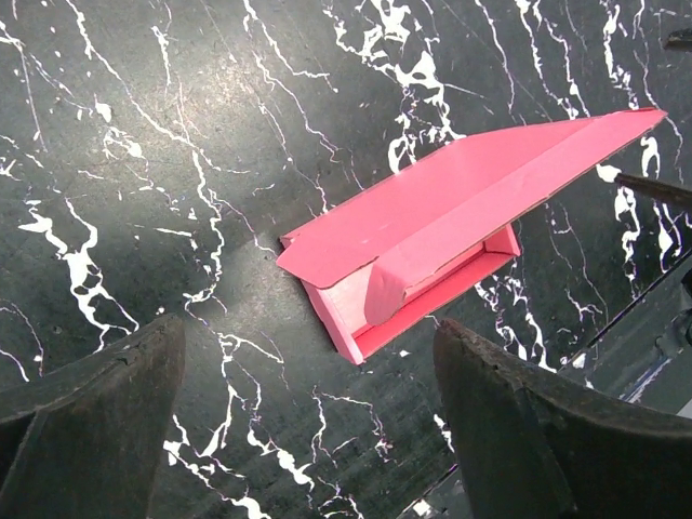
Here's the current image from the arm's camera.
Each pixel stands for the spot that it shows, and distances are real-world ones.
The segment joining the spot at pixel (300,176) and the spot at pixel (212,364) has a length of 0.11 m.
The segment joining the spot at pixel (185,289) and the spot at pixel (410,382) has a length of 0.16 m.
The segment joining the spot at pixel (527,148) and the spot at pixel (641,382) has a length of 0.30 m.
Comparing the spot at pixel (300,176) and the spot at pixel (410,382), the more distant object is the spot at pixel (410,382).
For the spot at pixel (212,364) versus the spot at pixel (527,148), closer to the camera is the spot at pixel (527,148).
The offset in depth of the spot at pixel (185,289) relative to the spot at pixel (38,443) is 0.17 m.
